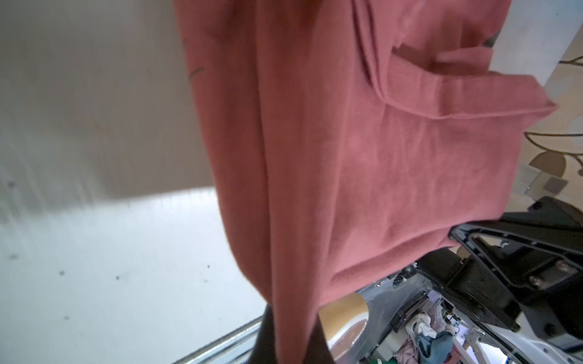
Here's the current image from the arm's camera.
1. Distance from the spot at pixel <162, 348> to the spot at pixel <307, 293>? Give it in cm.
16.3 centimeters
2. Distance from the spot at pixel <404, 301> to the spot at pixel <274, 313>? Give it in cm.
71.0 centimeters
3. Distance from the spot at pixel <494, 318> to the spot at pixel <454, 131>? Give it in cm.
35.4 centimeters
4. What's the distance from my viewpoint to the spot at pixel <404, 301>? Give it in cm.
61.4 centimeters
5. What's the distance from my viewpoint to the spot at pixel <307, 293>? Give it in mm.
74 millimeters
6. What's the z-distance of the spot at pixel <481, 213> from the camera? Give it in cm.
15.7 centimeters
